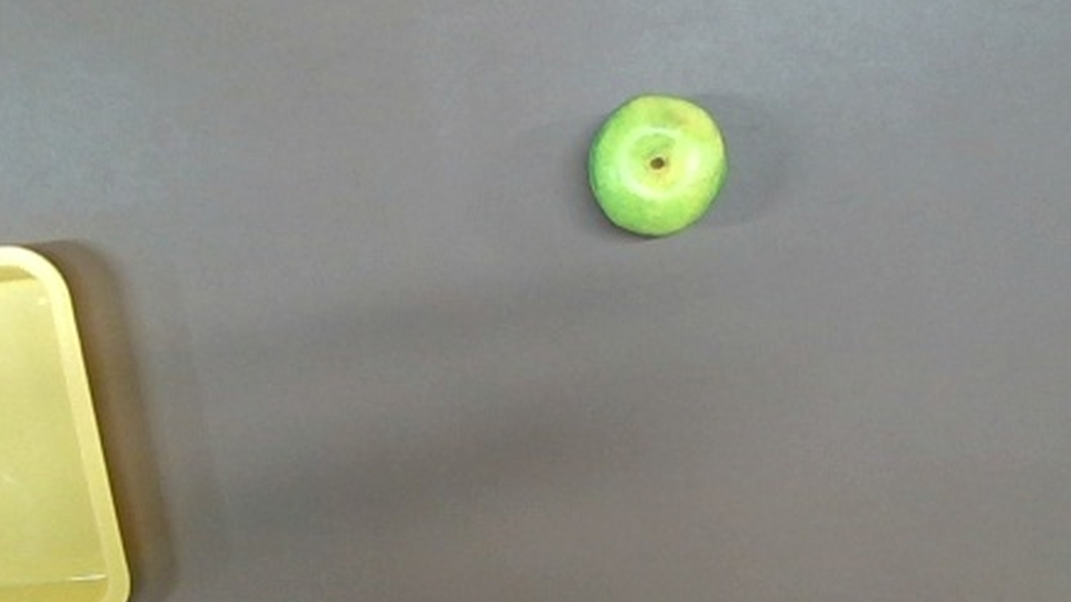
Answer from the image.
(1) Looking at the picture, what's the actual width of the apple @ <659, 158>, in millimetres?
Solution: Around 77 mm across.
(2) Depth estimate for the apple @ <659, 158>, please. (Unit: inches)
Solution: Looks like 21.0 in.
